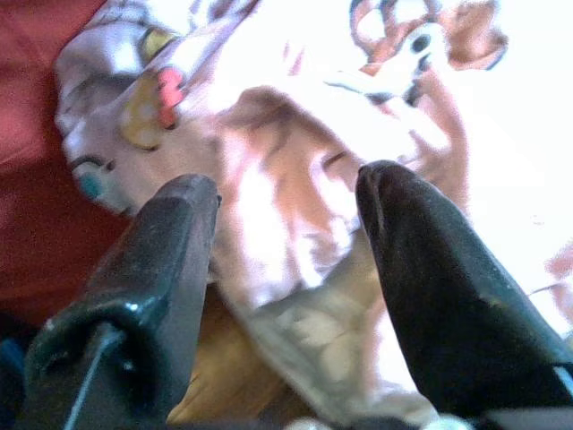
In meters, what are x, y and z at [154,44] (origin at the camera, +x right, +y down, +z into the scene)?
(-0.123, -0.159, 0.335)

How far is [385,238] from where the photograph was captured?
84 millimetres

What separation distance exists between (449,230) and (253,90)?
228 mm

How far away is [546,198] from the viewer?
0.968 feet

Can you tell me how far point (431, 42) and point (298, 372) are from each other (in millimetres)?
395

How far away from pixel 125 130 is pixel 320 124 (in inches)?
7.07

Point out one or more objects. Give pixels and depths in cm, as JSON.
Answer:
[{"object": "pink blanket", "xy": [295, 116], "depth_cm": 26.9}]

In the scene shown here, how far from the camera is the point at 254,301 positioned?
28.8 cm

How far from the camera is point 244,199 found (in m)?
0.272

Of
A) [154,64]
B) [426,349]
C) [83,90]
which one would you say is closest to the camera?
[426,349]

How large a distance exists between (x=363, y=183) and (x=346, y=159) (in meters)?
0.173

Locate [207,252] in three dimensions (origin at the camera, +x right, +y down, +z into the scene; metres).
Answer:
(-0.019, 0.009, 0.085)

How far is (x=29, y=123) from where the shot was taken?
367 mm

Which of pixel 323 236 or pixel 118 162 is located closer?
pixel 323 236

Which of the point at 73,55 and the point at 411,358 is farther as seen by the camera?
the point at 73,55

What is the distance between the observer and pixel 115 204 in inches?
15.07

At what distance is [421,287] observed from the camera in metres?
0.068

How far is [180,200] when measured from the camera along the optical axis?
0.075 m
